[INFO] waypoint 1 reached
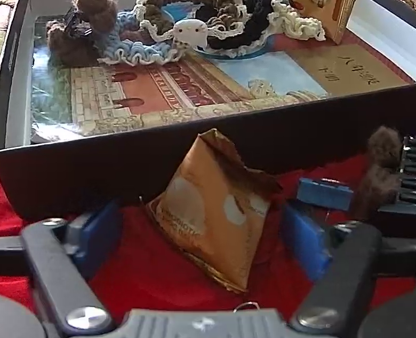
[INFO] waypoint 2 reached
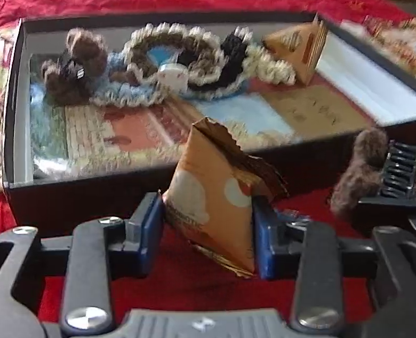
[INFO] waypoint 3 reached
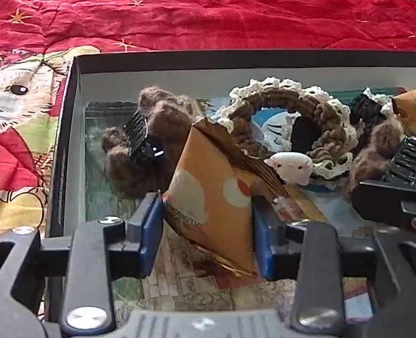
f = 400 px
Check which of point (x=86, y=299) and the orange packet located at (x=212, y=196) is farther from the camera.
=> The orange packet located at (x=212, y=196).
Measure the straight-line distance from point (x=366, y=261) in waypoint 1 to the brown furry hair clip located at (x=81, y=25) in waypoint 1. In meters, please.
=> Approximately 0.215m.
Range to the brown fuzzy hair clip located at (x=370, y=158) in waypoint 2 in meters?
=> Approximately 0.175m.
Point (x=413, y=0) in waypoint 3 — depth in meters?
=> Approximately 0.546m.
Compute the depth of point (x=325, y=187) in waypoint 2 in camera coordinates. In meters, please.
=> Approximately 0.247m.
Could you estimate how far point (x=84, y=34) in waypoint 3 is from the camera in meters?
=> Approximately 0.360m.
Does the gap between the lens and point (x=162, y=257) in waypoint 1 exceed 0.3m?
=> No.
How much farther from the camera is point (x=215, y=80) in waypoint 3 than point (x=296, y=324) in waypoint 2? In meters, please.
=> 0.209m.
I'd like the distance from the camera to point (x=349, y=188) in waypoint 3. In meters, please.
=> Approximately 0.186m.
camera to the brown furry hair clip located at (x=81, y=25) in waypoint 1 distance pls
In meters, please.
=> Approximately 0.228m.
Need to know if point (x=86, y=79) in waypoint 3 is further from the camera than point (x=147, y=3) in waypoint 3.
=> No.
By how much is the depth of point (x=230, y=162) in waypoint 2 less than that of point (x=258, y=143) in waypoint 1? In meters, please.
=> 0.029m.
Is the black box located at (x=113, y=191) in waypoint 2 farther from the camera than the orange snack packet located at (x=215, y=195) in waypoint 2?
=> Yes.
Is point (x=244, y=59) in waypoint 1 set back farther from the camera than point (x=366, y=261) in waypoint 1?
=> Yes.
